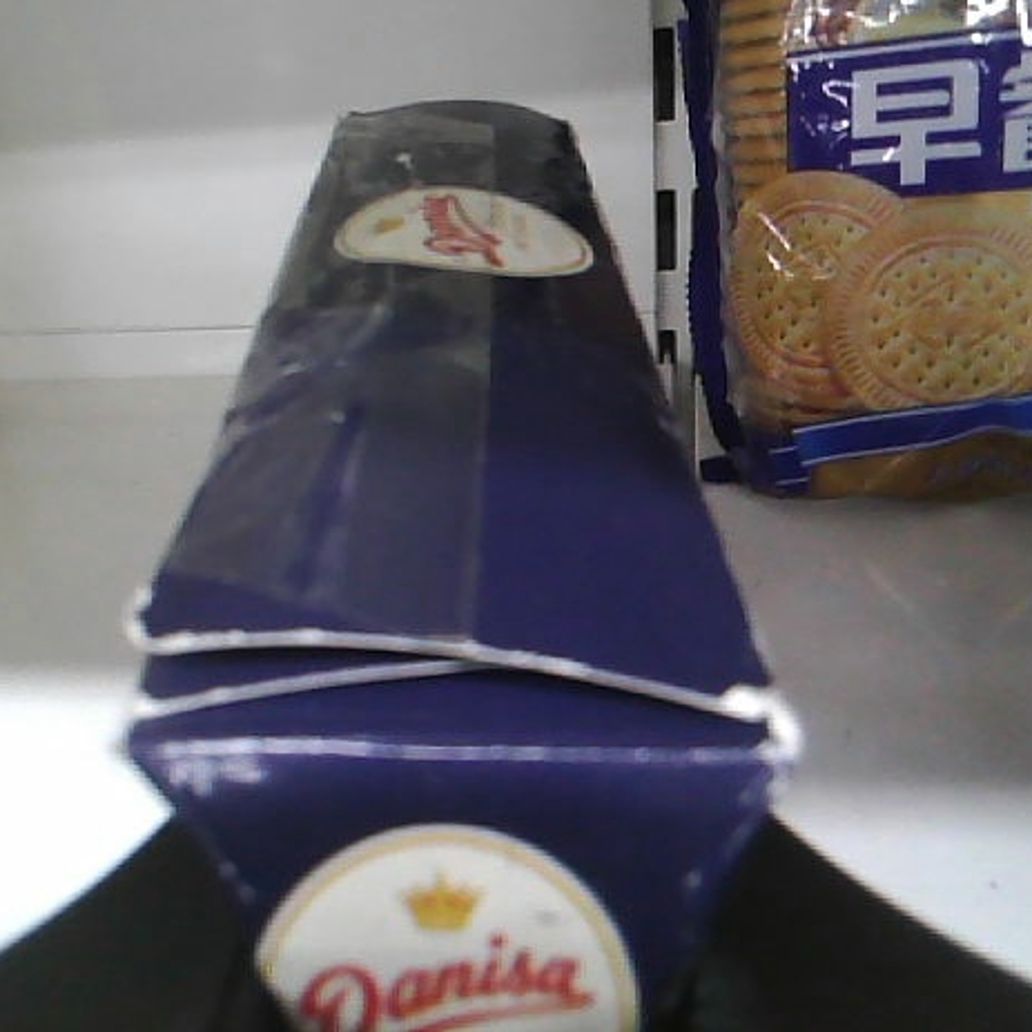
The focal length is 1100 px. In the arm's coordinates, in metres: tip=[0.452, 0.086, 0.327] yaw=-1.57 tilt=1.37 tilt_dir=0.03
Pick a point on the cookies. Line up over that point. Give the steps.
Cookies: at (455, 518)
Spot straight below the gripper: (456, 739)
Error right in the picture ≈ 0.006 m
Error up in the picture ≈ -0.024 m, ignoring height (the point only appears above the landing spot because of the viewpoint)
Picture right, in the arm's axes = (cos(yaw), sin(yaw)) = (cos(-1.57), sin(-1.57)) = (0.001, -1.000)
Picture up, in the arm's axes = (-sin(yaw), cos(yaw)) = (1.000, 0.001)
Move = error right × picture right + error up × picture up = 0.006 × (0.001, -1.000) + (-0.024) × (1.000, 0.001) = (-0.024, -0.006) m
Target = tip + move = (0.452, 0.086) + (-0.024, -0.006) = (0.428, 0.080) m
Distance to move = √((-0.024)² + (-0.006)²) = 0.025 m
Lined up to begin with (within 0.02 m)? 0.025 ≥ 0.02, so no
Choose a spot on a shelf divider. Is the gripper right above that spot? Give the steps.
Shelf divider: at (667, 230)
Spot straight below the gripper: (456, 739)
Error right in the picture ≈ 0.065 m
Error up in the picture ≈ 0.263 m
Picture right, in the arm's axes = (cos(yaw), sin(yaw)) = (cos(-1.57), sin(-1.57)) = (0.001, -1.000)
Picture up, in the arm's axes = (-sin(yaw), cos(yaw)) = (1.000, 0.001)
Move = error right × picture right + error up × picture up = 0.065 × (0.001, -1.000) + 0.263 × (1.000, 0.001) = (0.263, -0.065) m
Target = tip + move = (0.452, 0.086) + (0.263, -0.065) = (0.715, 0.021) m
Distance to move = √(0.263² + (-0.065)²) = 0.271 m
Lined up (within 0.02 m)? 0.271 ≥ 0.02, so no
